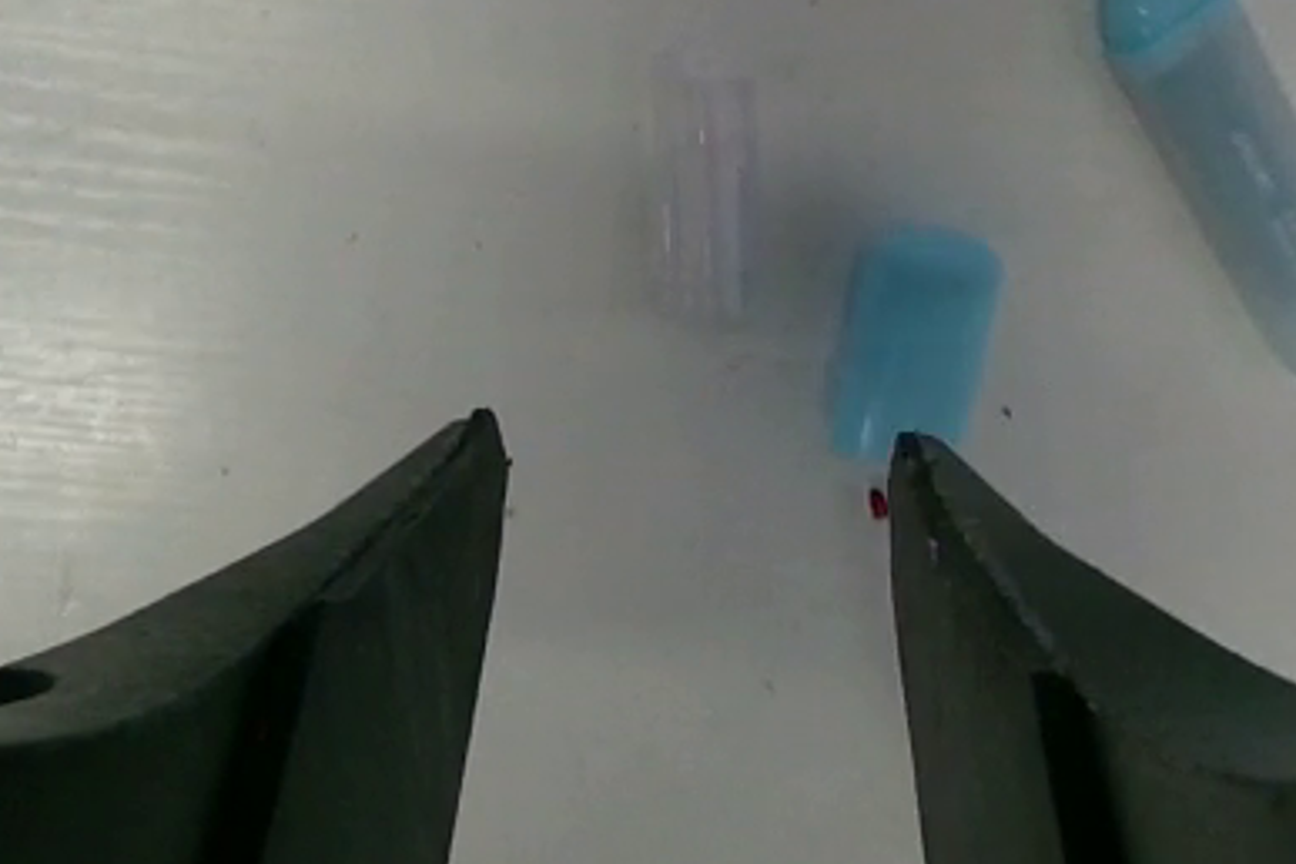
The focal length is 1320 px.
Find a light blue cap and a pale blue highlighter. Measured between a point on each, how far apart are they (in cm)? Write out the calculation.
Light blue cap: at (912, 343), depth ≈ 22.1 cm
Pale blue highlighter: at (1230, 142), depth ≈ 23.2 cm
Gap across the image ≈ 6.8 cm
Depth gap = 23.2 - 22.1 = 1.1 cm
Straight-line distance = √(gap across the image² + depth gap²) = √(6.8² + 1.1²) = 6.9 cm
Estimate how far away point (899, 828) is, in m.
0.27
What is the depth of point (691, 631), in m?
0.24
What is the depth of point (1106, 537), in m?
0.26
